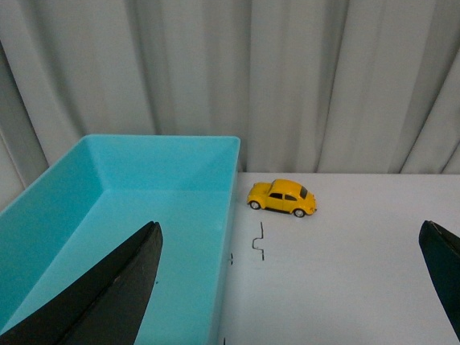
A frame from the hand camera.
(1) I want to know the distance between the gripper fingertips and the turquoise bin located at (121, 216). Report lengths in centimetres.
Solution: 44 cm.
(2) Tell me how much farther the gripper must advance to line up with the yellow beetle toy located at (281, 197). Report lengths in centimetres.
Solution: 30 cm.
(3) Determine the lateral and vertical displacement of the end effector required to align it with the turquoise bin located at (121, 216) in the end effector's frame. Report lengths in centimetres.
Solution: Left by 21 cm; down by 25 cm.
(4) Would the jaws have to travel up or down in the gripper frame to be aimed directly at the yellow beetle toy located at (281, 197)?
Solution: Down.
